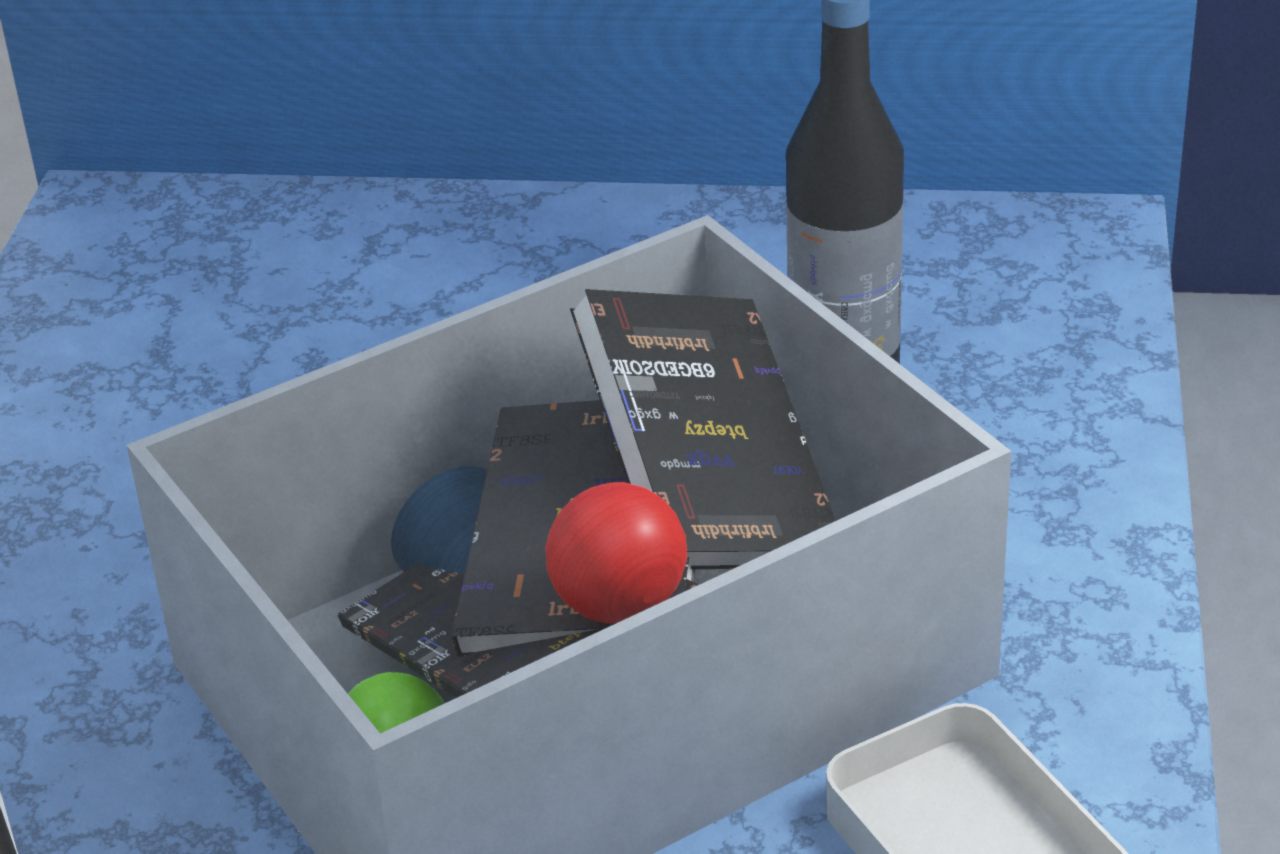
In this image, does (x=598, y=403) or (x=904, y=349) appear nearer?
(x=598, y=403)

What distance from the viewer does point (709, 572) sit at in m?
1.580

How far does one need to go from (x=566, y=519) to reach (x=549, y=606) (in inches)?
2.99

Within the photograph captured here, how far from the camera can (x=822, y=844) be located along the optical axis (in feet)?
4.586

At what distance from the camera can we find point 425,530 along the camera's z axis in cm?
152.0

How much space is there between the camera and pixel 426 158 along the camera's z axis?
6.433 ft

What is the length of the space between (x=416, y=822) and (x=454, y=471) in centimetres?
31.5

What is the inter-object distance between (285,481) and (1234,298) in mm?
1979

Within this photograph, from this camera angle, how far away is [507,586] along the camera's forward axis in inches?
55.85

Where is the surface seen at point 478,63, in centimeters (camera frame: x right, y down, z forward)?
(-12.2, -27.4, 190.3)

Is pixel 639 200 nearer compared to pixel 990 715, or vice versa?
pixel 990 715

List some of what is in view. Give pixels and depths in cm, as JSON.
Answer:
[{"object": "book", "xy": [703, 420], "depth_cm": 146.0}]

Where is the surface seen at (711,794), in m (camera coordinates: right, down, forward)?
(0.040, 0.204, 1.401)

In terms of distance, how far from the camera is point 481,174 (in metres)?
1.964

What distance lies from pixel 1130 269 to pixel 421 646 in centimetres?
66.5

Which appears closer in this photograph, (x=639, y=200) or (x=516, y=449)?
(x=516, y=449)

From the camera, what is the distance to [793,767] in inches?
56.31

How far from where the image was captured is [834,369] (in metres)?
1.515
